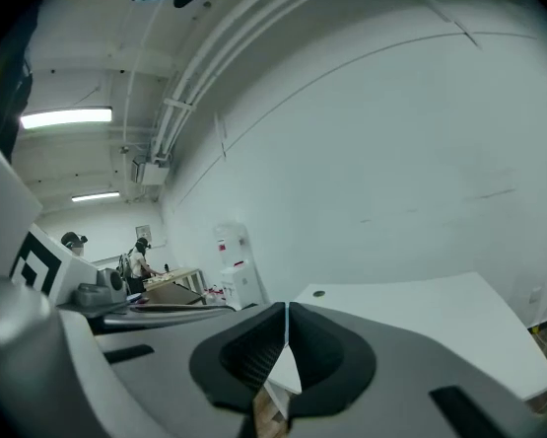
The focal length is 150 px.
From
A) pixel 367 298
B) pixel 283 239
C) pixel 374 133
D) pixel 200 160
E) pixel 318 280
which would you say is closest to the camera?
pixel 367 298

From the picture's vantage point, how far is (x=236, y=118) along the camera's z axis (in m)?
1.48

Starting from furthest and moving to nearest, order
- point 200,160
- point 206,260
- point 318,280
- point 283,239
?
point 206,260 > point 200,160 > point 283,239 > point 318,280

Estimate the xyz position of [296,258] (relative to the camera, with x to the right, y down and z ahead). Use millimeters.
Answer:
(185, 329, 1186)

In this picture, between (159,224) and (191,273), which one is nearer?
(191,273)

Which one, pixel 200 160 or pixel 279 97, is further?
pixel 200 160

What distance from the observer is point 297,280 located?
1.20 meters

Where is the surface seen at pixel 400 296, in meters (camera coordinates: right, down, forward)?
(0.524, 0.318, 0.445)

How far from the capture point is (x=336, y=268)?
0.96 metres

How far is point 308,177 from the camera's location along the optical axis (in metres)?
1.03

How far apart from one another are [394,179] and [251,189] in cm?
116.4

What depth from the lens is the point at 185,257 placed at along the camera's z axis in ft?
10.31

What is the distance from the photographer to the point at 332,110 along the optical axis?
85.0cm

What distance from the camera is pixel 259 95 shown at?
1229 mm

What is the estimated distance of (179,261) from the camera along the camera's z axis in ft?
11.75

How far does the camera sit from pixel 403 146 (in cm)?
61.9

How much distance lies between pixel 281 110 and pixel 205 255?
227.1cm

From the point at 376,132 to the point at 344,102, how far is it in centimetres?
31.1

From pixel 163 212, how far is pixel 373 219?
516.0cm

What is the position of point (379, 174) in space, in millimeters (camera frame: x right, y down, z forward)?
(613, -271, 731)

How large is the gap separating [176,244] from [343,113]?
415.0 cm

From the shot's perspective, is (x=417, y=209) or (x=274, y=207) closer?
(x=417, y=209)

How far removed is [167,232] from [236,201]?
3.74 meters
